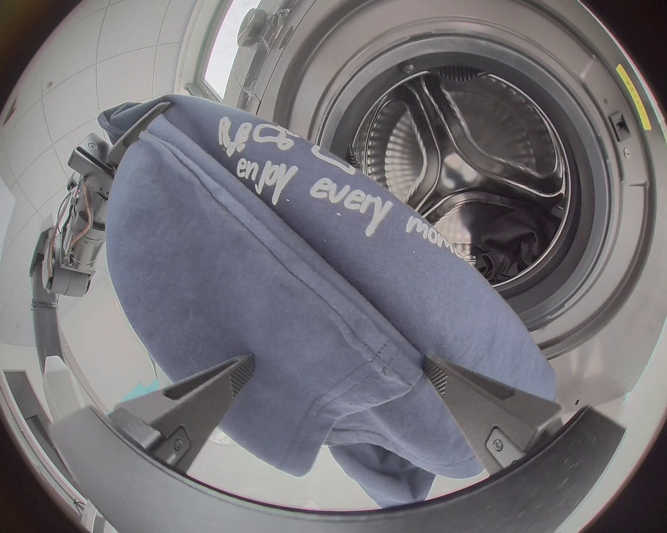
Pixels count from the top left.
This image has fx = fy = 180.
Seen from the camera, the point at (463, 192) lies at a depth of 13.0 inches.
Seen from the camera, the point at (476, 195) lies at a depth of 12.4 inches.
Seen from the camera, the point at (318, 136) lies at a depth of 6.8 inches.
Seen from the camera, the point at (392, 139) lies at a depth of 14.6 inches.
